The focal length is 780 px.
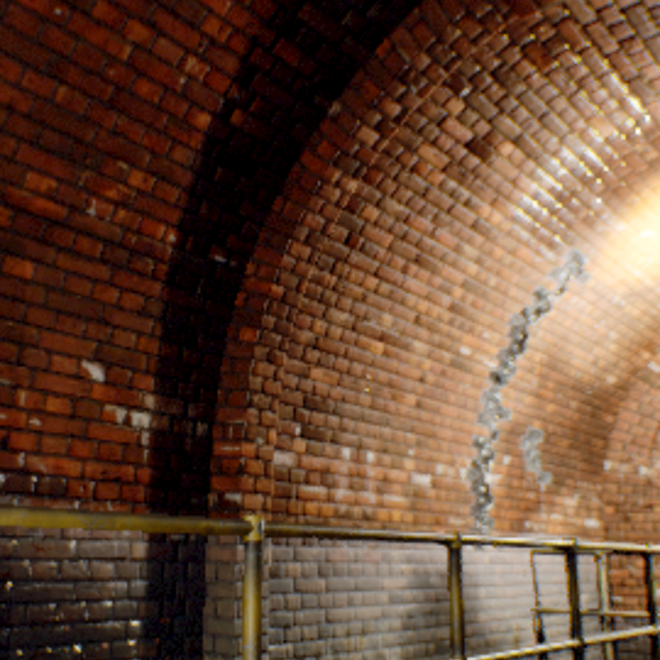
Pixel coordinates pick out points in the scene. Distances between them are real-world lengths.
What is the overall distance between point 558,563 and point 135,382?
5.29m

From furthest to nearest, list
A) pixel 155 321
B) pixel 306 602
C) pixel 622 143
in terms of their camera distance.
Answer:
pixel 622 143, pixel 306 602, pixel 155 321

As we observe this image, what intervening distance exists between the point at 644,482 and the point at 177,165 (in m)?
6.64

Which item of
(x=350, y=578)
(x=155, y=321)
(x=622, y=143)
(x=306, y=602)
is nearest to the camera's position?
(x=155, y=321)

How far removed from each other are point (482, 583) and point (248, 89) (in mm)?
4399

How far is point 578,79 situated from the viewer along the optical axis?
4.83 meters

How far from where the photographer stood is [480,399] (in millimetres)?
6534

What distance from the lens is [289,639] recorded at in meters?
4.43

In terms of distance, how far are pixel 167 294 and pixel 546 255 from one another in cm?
338

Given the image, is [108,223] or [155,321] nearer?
[108,223]

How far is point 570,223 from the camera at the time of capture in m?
6.11

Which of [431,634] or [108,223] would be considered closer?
[108,223]

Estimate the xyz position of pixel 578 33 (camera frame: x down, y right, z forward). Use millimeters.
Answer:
(-1531, 1259, 4471)

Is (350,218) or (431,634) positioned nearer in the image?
(350,218)

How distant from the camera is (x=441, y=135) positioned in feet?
15.6

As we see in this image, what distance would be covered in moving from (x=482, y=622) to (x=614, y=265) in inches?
123

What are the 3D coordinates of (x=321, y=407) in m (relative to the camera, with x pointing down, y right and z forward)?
(0.50, -0.08, 4.95)

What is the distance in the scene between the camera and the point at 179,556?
3.87 m

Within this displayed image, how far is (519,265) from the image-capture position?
6.14 metres

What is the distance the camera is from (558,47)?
4.54 metres

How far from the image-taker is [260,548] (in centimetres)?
234

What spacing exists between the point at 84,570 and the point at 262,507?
3.46 ft

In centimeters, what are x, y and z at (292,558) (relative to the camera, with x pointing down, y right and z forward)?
(137, -24, 457)
